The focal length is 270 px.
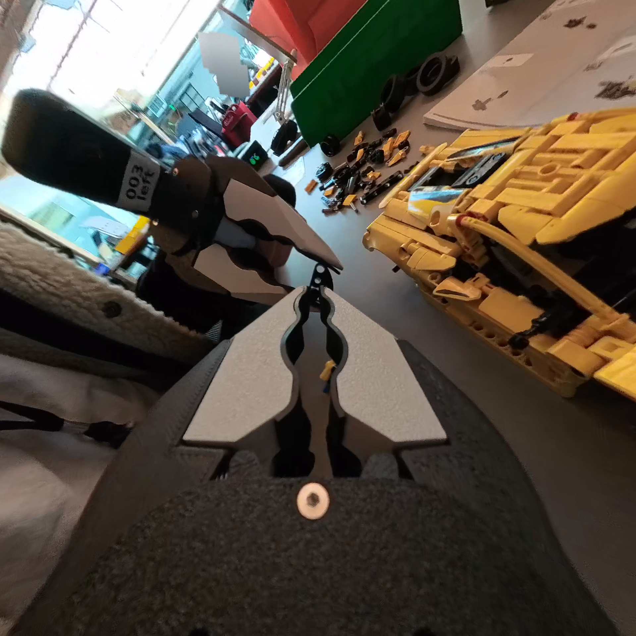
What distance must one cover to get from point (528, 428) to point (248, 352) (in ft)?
0.449

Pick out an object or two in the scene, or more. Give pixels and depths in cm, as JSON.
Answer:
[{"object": "green bin", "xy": [372, 61], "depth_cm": 41.9}]

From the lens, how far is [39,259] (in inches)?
8.76

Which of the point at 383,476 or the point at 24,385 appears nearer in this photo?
the point at 383,476

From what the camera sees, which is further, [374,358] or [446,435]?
[374,358]

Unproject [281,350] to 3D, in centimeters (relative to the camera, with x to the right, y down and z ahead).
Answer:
(-1.2, 1.1, 9.1)

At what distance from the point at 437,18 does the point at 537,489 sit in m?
0.592

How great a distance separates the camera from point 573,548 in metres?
0.102

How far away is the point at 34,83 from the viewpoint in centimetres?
384.1

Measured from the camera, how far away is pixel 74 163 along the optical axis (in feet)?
0.487

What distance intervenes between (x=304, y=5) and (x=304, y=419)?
3.598ft

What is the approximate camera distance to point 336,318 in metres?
0.108

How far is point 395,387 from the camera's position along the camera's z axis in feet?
0.255

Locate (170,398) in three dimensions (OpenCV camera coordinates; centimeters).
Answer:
(-4.1, 2.2, 7.4)

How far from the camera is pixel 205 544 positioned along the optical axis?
0.145 feet

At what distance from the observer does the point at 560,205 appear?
10.5 cm

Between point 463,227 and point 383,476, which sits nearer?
point 383,476

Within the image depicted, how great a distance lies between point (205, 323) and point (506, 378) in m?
0.351
